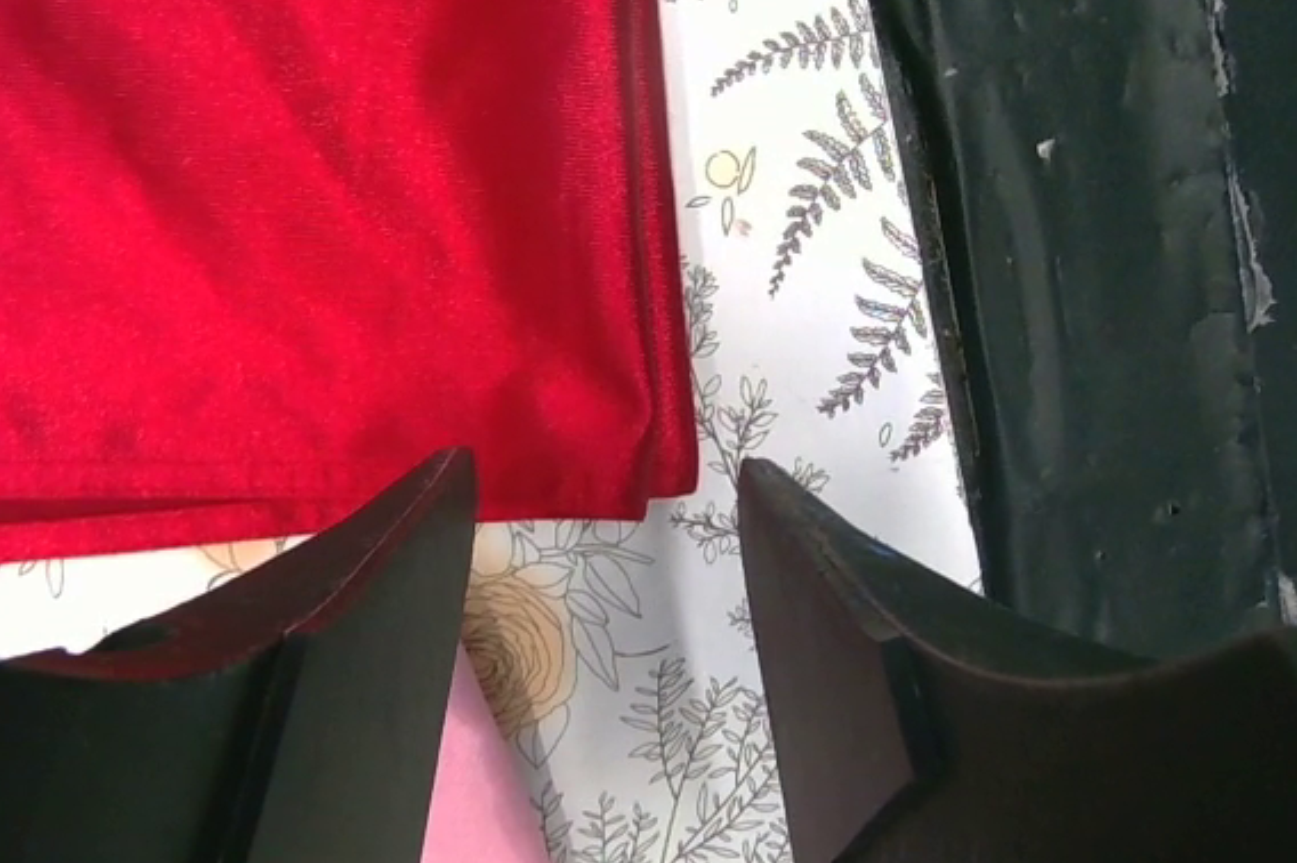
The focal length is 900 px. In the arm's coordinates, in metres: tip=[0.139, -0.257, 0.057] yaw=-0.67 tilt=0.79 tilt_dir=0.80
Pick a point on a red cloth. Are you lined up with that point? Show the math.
Red cloth: at (288, 176)
Where the gripper would land, going straight down: (589, 442)
Gap right in the image ≈ -0.059 m
Gap up in the image ≈ 0.052 m
Image right, in the arm's axes = (cos(yaw), sin(yaw)) = (cos(-0.67), sin(-0.67)) = (0.784, -0.621)
Image up, in the arm's axes = (-sin(yaw), cos(yaw)) = (0.621, 0.784)
Move = gap right × image right + gap up × image up = -0.059 × (0.784, -0.621) + 0.052 × (0.621, 0.784) = (-0.014, 0.077) m
Goal = tip + move = (0.139, -0.257) + (-0.014, 0.077) = (0.125, -0.180) m
Length of the move = √((-0.014)² + 0.077²) = 0.078 m
Lined up (within 0.02 m)? 0.078 ≥ 0.02, so no
